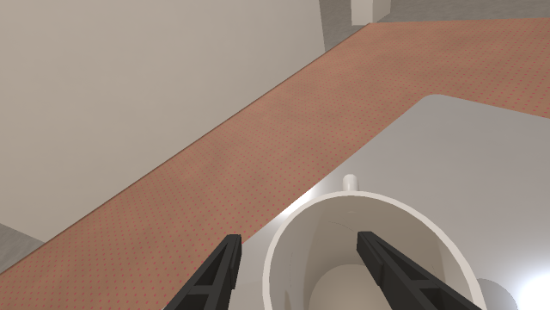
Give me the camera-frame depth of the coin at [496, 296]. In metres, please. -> 0.140 metres
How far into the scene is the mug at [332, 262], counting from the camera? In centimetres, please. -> 16.8 centimetres
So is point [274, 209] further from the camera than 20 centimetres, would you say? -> yep
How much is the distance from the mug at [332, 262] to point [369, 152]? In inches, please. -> 5.6 inches
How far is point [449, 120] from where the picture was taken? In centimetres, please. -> 25.7 centimetres
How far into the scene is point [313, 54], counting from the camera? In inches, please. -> 28.4 inches
